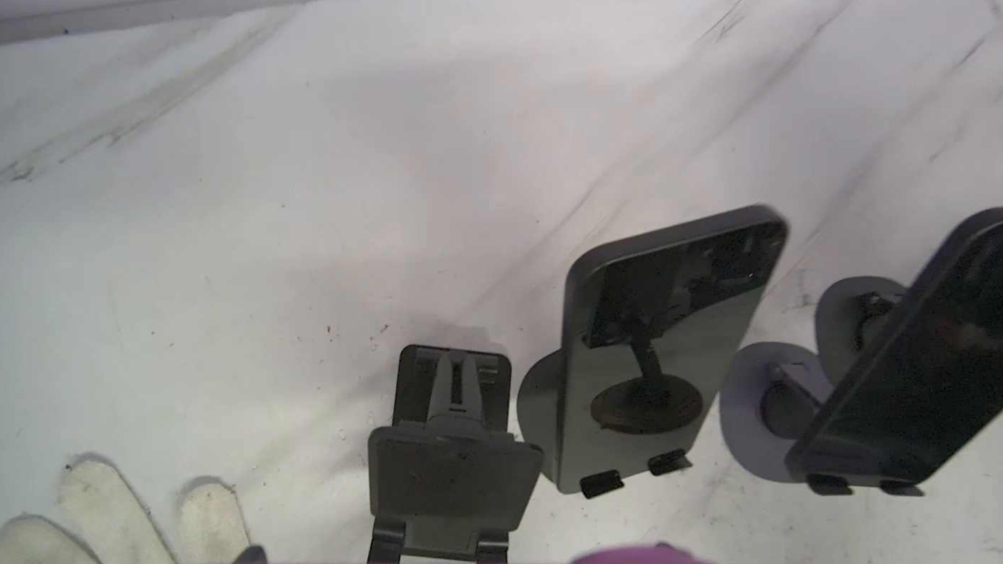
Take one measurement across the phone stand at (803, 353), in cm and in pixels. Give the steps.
Real size ≈ 14.1 cm
Opposite edges: (741, 463), (846, 278)
Size in pixels = sqrt((846 - 741)^2 + (463 - 278)^2) = 213 px
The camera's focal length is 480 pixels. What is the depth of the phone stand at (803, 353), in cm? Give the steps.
Depth = focal length * real size / size in pixels = 480 * 14.1 / 213 = 31.8 cm
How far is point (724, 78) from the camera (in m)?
0.347
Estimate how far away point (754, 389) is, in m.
0.311
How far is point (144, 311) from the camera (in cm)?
30.0
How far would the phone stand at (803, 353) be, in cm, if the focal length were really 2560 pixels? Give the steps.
Depth = focal length * real size / size in pixels = 2560 * 14.1 / 213 = 169.5 cm
